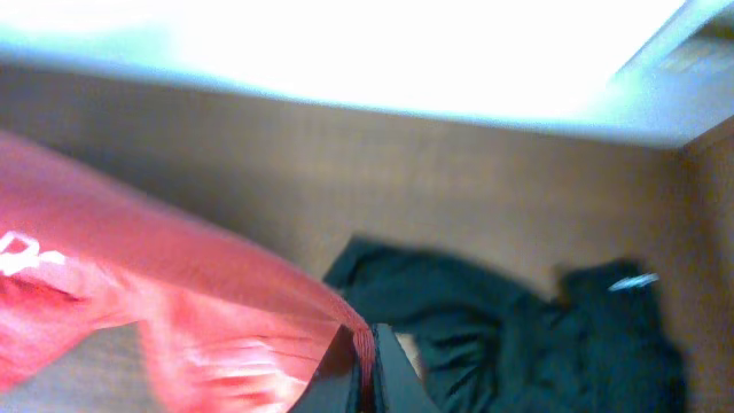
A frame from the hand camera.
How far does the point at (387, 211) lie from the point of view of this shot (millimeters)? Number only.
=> 542
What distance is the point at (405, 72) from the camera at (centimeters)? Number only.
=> 54.3
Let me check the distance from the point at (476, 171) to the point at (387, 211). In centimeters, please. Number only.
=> 15.9
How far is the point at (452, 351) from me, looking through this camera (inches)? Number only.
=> 17.8
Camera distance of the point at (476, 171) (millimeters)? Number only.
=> 579
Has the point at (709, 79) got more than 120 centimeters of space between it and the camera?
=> no
